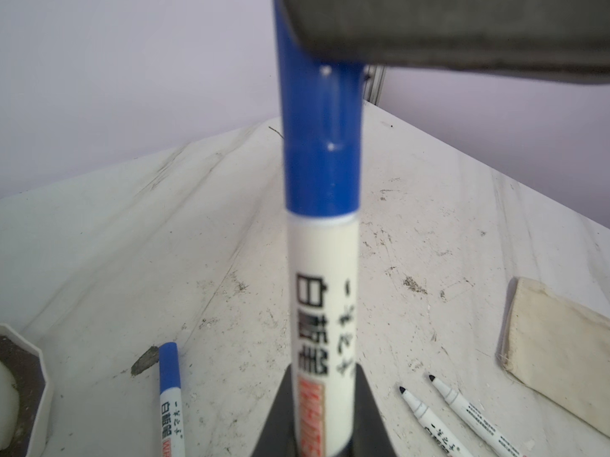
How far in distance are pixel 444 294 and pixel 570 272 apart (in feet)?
0.63

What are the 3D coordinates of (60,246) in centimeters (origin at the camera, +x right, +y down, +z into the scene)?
(-24.5, 1.7, 30.8)

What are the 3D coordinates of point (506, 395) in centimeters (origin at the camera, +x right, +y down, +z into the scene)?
(17.7, 13.8, 24.0)

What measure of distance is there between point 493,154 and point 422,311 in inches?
16.88

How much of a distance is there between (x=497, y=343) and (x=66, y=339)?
15.19 inches

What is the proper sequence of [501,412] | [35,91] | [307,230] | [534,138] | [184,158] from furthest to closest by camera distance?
[534,138] → [184,158] → [35,91] → [501,412] → [307,230]

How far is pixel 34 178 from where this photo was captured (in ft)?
1.17

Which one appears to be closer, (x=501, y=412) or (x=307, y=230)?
(x=307, y=230)

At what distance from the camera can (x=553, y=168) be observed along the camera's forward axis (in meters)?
0.48

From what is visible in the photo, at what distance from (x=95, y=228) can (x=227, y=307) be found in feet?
0.58

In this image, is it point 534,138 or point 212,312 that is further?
point 534,138

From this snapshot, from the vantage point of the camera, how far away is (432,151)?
518mm

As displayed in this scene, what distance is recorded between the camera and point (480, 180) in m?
0.47

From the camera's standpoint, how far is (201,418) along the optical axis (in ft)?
0.72

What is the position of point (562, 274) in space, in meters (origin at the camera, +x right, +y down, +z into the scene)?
(0.331, 0.056, 0.340)

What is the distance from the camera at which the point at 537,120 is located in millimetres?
472

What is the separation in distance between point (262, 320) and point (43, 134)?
318 millimetres

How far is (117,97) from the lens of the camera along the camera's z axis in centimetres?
36.6

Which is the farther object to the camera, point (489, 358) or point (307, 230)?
point (489, 358)

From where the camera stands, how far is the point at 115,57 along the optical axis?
34.4 cm

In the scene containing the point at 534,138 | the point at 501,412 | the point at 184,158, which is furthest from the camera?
the point at 534,138

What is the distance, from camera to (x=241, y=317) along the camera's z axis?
27.2 centimetres

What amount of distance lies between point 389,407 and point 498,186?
1.334 ft
